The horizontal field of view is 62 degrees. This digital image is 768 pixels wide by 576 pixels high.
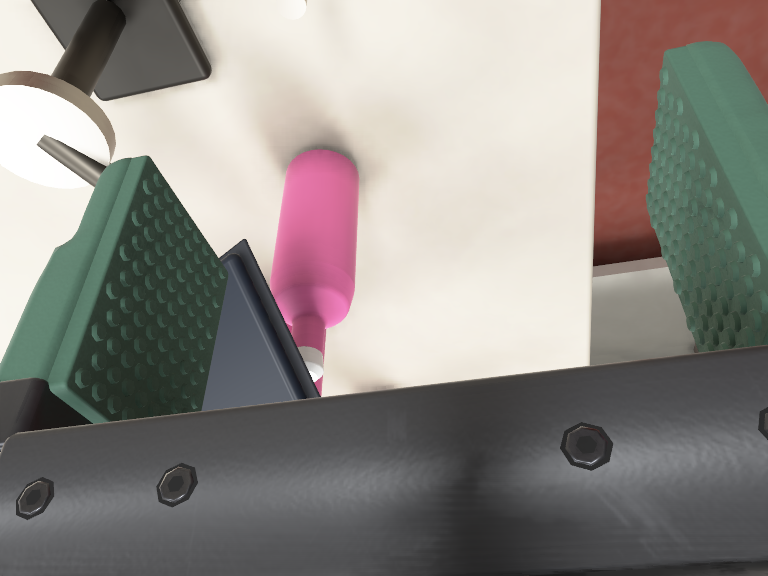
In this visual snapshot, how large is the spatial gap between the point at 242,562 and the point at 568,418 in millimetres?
35

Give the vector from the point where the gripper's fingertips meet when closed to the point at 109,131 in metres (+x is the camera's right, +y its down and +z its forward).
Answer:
(-0.199, -0.089, 0.320)

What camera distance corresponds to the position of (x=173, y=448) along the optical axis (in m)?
0.072

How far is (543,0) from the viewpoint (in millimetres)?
556

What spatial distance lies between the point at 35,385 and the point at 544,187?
69.1 centimetres

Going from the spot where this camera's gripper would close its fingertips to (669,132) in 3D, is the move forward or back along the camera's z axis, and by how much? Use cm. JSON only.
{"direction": "back", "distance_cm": 2.0}

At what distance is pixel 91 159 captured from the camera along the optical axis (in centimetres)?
45.6

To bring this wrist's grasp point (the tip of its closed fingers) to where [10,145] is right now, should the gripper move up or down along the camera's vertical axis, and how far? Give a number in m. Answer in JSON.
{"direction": "up", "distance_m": 0.079}

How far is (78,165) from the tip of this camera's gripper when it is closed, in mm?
398

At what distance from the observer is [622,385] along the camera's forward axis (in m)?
0.064

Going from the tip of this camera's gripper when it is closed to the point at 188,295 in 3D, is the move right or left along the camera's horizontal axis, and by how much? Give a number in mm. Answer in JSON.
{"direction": "left", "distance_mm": 45}

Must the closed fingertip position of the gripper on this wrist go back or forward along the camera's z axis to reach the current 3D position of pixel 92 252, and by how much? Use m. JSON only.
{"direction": "back", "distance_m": 0.021}

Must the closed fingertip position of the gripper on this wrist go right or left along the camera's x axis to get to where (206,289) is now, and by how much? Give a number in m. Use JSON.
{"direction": "left", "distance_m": 0.044}

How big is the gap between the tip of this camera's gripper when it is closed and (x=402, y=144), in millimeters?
567

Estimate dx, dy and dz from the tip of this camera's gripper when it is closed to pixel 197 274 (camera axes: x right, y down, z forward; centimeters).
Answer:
(-4.5, 1.9, 0.6)

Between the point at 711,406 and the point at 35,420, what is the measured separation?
0.085 m

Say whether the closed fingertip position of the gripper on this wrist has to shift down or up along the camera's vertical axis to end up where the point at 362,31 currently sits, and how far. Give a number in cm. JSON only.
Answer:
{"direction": "up", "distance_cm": 21.2}

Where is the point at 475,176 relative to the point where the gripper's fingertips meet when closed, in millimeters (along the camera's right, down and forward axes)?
(98, -104, 586)

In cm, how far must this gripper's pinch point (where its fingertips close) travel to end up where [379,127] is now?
55.3

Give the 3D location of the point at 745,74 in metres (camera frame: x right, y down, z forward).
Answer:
(0.056, -0.033, 0.098)
